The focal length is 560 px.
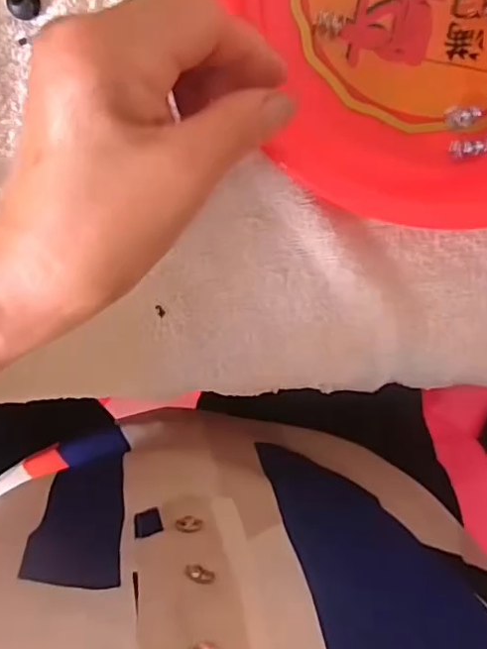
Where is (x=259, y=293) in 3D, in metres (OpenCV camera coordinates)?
(0.007, -0.015, 0.266)

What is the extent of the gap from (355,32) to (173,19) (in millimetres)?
144

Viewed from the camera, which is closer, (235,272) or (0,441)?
(235,272)

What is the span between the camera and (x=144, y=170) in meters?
0.159

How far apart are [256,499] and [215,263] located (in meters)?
0.122

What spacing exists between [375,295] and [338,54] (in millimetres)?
121

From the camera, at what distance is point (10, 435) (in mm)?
472

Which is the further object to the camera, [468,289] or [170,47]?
[468,289]

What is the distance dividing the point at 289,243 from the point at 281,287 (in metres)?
0.022

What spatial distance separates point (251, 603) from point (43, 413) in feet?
1.054

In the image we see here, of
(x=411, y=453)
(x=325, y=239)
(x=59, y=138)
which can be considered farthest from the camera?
(x=411, y=453)

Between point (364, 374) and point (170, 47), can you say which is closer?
point (170, 47)

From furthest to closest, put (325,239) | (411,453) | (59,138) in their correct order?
(411,453), (325,239), (59,138)

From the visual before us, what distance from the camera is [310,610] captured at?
0.226 meters

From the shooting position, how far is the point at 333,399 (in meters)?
0.477

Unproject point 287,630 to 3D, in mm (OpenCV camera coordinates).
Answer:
(16, 112, 220)

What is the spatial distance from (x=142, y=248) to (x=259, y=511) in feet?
0.547

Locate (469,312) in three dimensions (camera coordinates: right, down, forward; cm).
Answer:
(10.6, -0.6, 27.0)

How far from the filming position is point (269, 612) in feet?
0.748

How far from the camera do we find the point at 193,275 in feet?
0.865

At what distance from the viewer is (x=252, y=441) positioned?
34.9 centimetres

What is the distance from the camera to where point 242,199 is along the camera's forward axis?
26.5cm

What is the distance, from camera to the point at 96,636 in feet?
0.693
